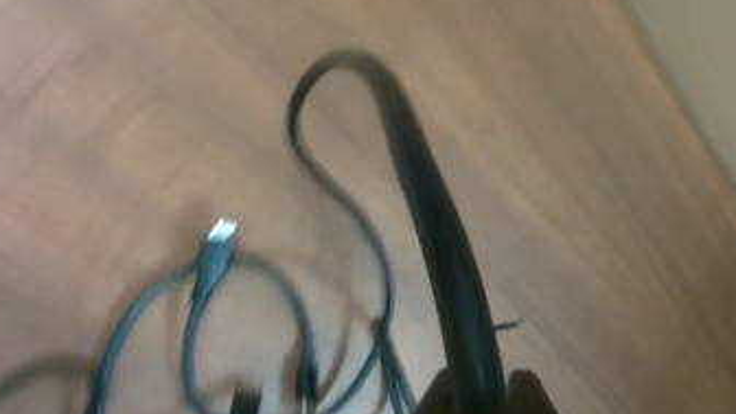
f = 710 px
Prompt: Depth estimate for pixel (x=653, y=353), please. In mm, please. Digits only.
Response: 603

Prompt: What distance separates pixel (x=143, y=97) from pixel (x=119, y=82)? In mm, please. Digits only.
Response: 13

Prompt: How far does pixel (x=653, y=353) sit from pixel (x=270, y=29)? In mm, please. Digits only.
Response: 431

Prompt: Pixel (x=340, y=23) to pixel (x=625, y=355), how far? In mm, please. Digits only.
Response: 370

